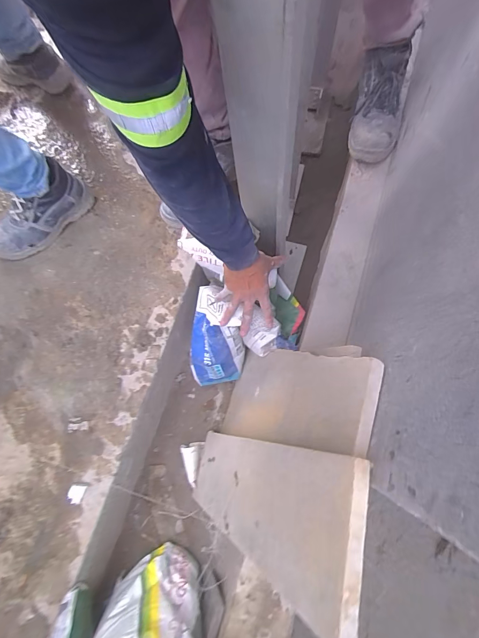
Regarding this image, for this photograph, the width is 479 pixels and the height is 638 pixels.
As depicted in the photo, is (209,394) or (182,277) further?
(209,394)

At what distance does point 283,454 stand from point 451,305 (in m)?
0.313

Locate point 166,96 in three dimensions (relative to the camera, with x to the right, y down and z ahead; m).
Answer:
(-0.064, -0.196, 0.283)

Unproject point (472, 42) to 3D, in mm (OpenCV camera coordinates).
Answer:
(323, -383, 445)

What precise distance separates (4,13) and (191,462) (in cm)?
115.4

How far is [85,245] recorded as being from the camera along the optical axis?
0.828 m

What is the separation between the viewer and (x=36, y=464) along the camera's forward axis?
70.3 centimetres

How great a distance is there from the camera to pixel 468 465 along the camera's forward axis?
202 millimetres

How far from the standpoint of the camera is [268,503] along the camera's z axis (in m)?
0.468

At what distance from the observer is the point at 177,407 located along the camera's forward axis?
0.894m

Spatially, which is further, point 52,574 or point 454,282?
point 52,574

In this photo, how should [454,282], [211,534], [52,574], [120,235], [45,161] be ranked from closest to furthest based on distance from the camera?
[454,282]
[211,534]
[52,574]
[45,161]
[120,235]

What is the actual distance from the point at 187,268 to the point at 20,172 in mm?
399

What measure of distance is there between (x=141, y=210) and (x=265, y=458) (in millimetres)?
691

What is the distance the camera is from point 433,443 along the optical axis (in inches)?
9.77

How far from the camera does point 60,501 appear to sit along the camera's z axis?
0.687 m

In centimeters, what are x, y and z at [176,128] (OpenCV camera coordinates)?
(-6.4, -19.1, 32.2)

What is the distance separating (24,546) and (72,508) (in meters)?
0.116

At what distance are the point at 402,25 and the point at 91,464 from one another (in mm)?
1130

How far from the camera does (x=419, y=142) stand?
1.904 ft

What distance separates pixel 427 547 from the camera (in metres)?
0.662

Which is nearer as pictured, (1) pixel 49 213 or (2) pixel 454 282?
(2) pixel 454 282

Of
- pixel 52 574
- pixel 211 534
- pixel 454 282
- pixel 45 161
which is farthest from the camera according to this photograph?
pixel 45 161
